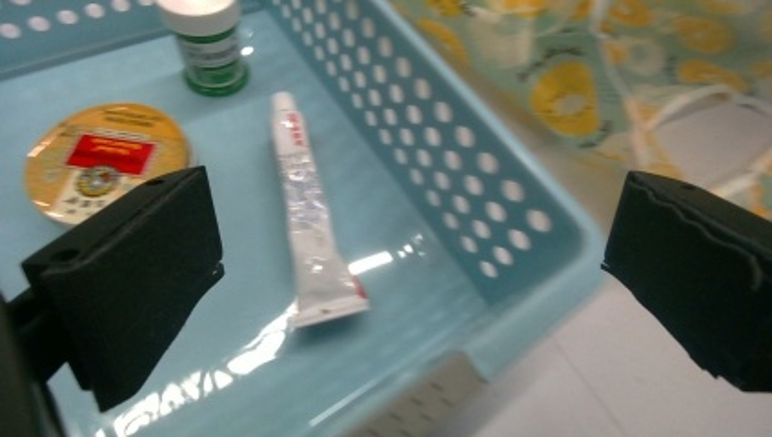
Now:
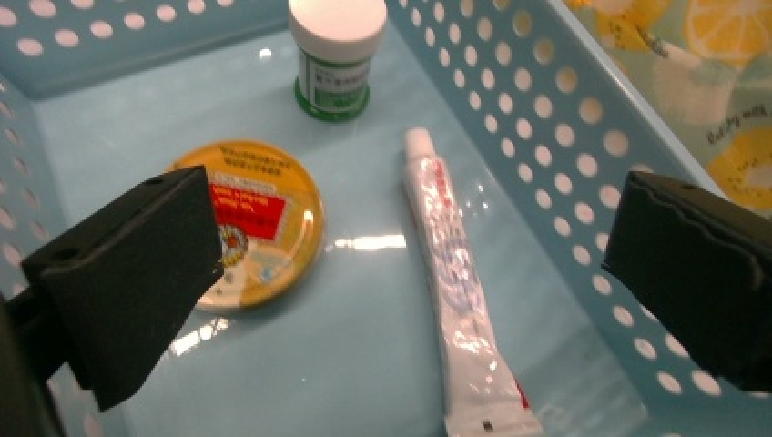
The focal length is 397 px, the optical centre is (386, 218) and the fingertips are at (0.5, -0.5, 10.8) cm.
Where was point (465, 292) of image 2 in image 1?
[310, 209]
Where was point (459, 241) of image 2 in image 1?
[308, 171]
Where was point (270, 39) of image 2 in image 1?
[163, 40]
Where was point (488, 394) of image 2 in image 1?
[328, 287]
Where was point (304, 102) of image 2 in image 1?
[191, 83]
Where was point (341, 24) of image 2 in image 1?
[197, 4]
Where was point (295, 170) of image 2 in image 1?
[167, 123]
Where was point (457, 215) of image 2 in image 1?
[308, 152]
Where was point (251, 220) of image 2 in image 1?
[124, 161]
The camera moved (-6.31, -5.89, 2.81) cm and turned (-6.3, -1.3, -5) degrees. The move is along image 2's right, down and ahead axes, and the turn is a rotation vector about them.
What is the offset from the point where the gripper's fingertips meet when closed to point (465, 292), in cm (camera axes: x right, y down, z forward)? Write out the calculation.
Same point in image 1: (310, 209)
Lens distortion: small
Without the rotation = (310, 209) rotated by (6.3, 1.3, 5) degrees = (322, 159)
Shift in x = 322 − 465 = -143 px
Pixels from centre = 322 − 386 = -64 px
Depth = (focal length × move right − pixels from centre × move ahead) / shift = (397 × (-6.31) − (-64) × 2.81) / (-143) = (-2505.07 − (-179.84)) / (-143) = -2325.23 / (-143) = 16.3 cm
Right of the camera = (x − centre x) × depth / focal length = (465 − 386) × 16.3 / 397 = 3.2 cm
Down from the camera = (y − centre y) × depth / focal length = (292 − 218) × 16.3 / 397 = 3.0 cm
From the fingertips = (right, down, depth) − fingertips = (3.2, 3.0, 16.3) − (0.5, -0.5, 10.8) = (2.7, 3.5, 5.5) cm
Would closing now pinch that exact spot? no
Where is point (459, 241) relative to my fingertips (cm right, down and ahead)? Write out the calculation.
Same point in image 1: (308, 171)
Lens distortion: small
Without the rotation = (308, 171) rotated by (6.3, 1.3, 5) degrees = (322, 120)
Shift in x = 322 − 459 = -137 px
Pixels from centre = 322 − 386 = -64 px
Depth = (focal length × move right − pixels from centre × move ahead) / shift = (397 × (-6.31) − (-64) × 2.81) / (-137) = (-2505.07 − (-179.84)) / (-137) = -2325.23 / (-137) = 17.0 cm
Right of the camera = (x − centre x) × depth / focal length = (459 − 386) × 17.0 / 397 = 3.1 cm
Down from the camera = (y − centre y) × depth / focal length = (241 − 218) × 17.0 / 397 = 1.0 cm
From the fingertips = (right, down, depth) − fingertips = (3.1, 1.0, 17.0) − (0.5, -0.5, 10.8) = (2.6, 1.5, 6.2) cm
Would closing now pinch that exact spot? no
